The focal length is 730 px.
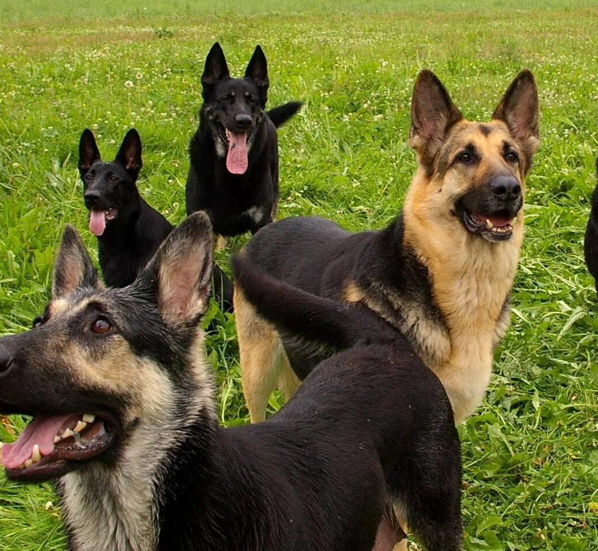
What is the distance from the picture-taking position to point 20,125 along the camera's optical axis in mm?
7872

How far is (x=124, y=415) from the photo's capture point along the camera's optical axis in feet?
7.30

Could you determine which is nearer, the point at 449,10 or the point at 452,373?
the point at 452,373

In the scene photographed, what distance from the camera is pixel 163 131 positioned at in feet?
27.1

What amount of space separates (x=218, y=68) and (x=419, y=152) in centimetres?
360

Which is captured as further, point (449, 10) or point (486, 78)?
point (449, 10)

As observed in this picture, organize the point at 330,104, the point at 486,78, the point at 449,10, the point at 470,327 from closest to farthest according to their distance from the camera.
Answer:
1. the point at 470,327
2. the point at 330,104
3. the point at 486,78
4. the point at 449,10

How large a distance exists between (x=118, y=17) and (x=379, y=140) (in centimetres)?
2237

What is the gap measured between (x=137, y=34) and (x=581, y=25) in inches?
539

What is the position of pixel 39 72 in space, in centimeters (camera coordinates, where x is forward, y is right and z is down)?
(1076, -385, -302)

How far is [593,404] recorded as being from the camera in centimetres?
455

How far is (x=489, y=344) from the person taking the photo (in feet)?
11.8

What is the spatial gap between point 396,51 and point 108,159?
26.9 ft

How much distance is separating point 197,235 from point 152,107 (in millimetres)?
7155

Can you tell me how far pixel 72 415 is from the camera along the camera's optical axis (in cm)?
218

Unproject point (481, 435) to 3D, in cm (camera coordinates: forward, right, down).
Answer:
(428, 107, 94)

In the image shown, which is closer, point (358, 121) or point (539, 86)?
point (358, 121)

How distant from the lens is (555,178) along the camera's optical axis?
7428mm

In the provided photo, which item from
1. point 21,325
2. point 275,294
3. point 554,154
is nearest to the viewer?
point 275,294

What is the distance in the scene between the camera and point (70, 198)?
21.9 ft

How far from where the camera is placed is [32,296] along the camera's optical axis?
17.6 ft

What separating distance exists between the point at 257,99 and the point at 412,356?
176 inches

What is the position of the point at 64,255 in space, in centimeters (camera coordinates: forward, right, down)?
(269, -85, -7)
